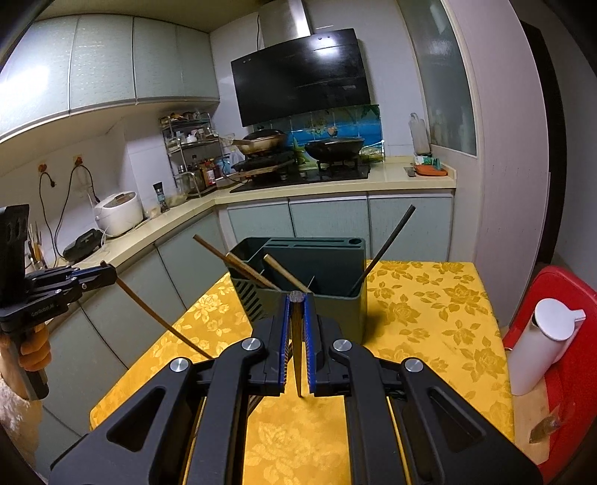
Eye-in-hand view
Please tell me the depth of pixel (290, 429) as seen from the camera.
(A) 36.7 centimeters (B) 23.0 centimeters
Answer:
(B) 23.0 centimeters
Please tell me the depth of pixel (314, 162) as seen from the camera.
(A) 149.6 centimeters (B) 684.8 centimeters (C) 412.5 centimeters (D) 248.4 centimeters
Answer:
(A) 149.6 centimeters
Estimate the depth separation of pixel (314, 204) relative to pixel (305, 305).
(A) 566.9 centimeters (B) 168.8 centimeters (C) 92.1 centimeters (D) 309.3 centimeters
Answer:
(C) 92.1 centimeters
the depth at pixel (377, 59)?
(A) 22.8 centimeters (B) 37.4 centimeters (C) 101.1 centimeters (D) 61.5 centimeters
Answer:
(C) 101.1 centimeters
